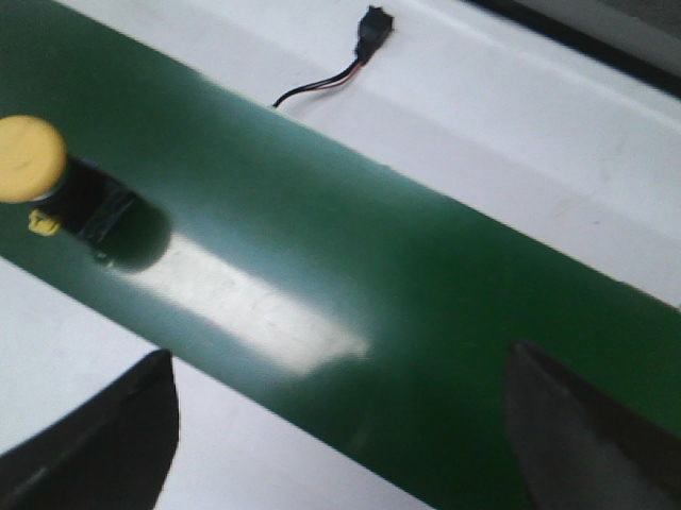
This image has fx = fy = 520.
1. At what distance from the camera does the yellow button at (32, 146) appear, in centimeters?
21.3 cm, roughly.
2. Could you tell me the side and height adjustment to line the gripper up with the yellow button at (32, 146), in centimeters?
I'd say 12.7 cm left and 3.3 cm up.
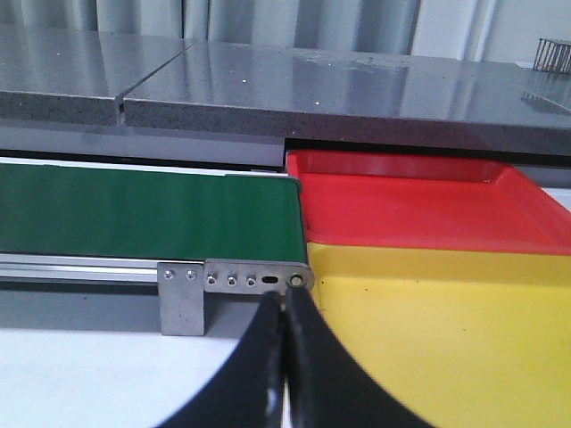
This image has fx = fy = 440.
3. At what distance from the camera does the yellow tray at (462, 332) appear, in centimeters?
36.6 cm, roughly.
4. Could you tell me the side and height adjustment to line the gripper up with the yellow tray, in centimeters?
I'd say 14.4 cm right and 15.7 cm down.
